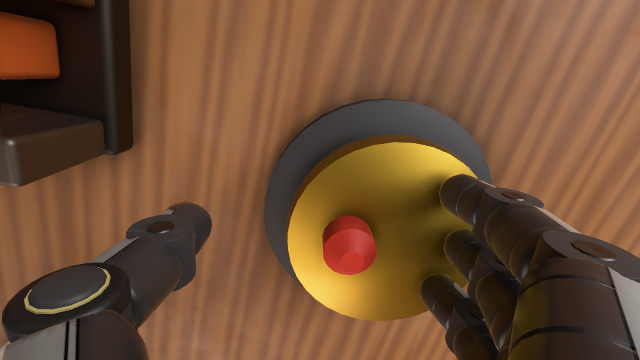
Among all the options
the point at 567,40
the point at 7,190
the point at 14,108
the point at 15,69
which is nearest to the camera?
the point at 15,69

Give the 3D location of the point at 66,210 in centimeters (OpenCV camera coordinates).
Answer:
(-18.4, 2.2, 20.7)

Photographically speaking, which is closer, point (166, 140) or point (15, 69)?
point (15, 69)

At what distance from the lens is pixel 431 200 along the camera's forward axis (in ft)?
0.51

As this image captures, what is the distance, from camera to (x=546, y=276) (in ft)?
0.23

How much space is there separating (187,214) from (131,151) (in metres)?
0.09

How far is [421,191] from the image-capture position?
155 mm

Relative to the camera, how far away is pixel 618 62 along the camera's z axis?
0.594 ft

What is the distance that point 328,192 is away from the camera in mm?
157

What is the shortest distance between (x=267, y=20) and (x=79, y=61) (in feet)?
0.34

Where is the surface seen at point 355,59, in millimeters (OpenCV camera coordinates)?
(22, -74, 177)

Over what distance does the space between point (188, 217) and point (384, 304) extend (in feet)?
0.42

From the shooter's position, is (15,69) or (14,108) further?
(14,108)

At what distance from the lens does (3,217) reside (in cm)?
20.8

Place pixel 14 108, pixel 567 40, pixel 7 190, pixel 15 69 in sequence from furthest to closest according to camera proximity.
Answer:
1. pixel 7 190
2. pixel 567 40
3. pixel 14 108
4. pixel 15 69

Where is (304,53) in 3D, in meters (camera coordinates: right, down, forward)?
(-0.009, -0.077, 0.175)

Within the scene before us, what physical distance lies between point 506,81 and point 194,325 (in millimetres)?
302

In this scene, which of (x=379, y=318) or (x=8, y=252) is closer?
(x=379, y=318)

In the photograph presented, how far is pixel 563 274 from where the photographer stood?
0.223 feet

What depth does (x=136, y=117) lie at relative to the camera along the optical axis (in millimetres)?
186

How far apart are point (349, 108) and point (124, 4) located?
137 millimetres

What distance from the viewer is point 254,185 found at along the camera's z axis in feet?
0.67

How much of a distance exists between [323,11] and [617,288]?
173 mm
